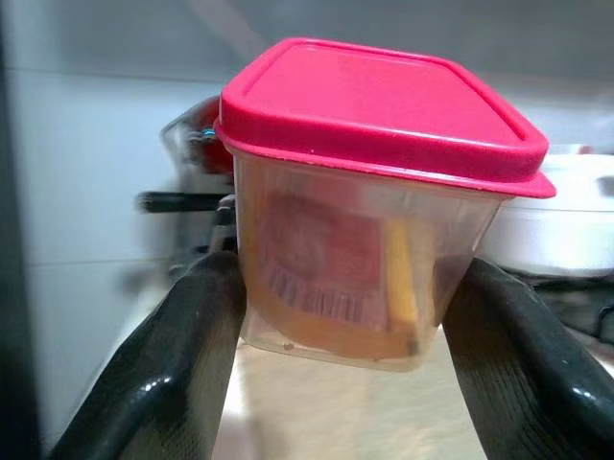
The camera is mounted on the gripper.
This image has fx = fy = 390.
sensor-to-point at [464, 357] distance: 0.086 metres
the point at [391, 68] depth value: 0.113 metres
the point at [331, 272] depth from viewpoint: 0.089 metres
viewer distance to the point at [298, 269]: 0.090 metres
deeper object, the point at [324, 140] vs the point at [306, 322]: the point at [306, 322]
